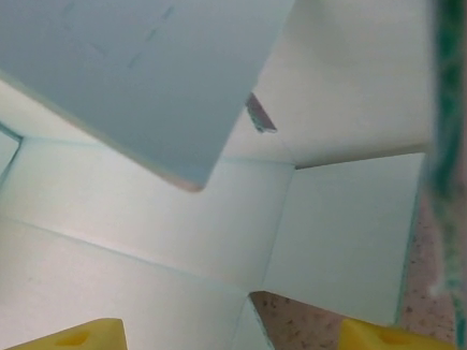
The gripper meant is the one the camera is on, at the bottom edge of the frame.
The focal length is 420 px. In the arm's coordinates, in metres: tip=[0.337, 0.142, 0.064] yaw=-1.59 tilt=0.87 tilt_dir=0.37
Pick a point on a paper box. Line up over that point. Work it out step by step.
Paper box: at (127, 34)
Going straight down, the gripper lands at: (296, 335)
Error right in the picture ≈ 0.005 m (as if seen from straight overhead; perspective puts the point's pixel left of the landing spot)
Error up in the picture ≈ 0.045 m
Picture right, in the arm's axes = (cos(yaw), sin(yaw)) = (cos(-1.59), sin(-1.59)) = (-0.019, -1.000)
Picture up, in the arm's axes = (-sin(yaw), cos(yaw)) = (1.000, -0.019)
Move = error right · picture right + error up · picture up = 0.005 · (-0.019, -1.000) + 0.045 · (1.000, -0.019) = (0.045, -0.006) m
Goal = tip + move = (0.337, 0.142) + (0.045, -0.006) = (0.382, 0.136) m
Distance to move = √(0.045² + (-0.006)²) = 0.045 m
Lined up already (within 0.02 m)? 0.045 ≥ 0.02, so no
